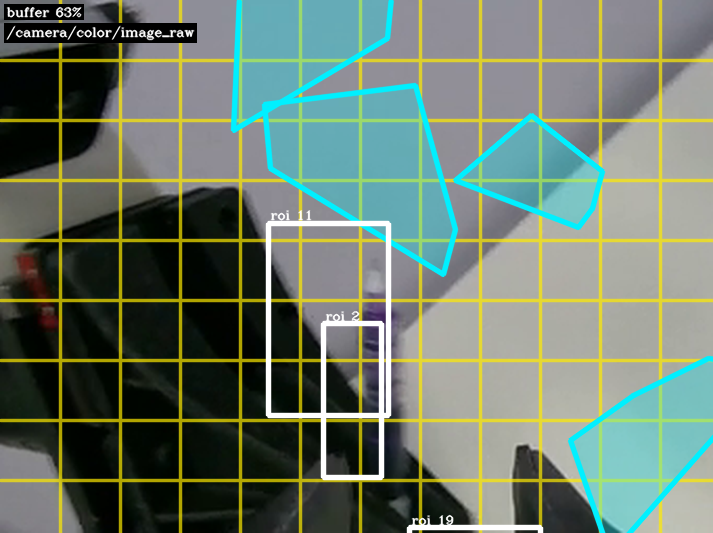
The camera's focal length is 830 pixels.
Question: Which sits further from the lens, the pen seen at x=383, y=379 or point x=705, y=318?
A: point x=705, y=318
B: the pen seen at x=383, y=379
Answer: A

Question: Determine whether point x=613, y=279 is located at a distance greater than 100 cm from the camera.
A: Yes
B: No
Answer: B

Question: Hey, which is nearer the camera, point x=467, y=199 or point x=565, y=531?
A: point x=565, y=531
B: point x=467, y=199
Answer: A

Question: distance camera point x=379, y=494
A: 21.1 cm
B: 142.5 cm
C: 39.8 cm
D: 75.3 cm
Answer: A

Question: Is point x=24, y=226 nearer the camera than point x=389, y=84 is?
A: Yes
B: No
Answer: A

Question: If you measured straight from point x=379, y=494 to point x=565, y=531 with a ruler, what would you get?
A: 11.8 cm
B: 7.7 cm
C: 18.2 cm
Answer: A

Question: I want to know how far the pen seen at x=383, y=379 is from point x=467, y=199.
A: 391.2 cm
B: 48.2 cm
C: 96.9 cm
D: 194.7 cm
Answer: B

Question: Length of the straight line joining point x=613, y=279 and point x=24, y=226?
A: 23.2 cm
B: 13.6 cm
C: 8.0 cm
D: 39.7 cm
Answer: D

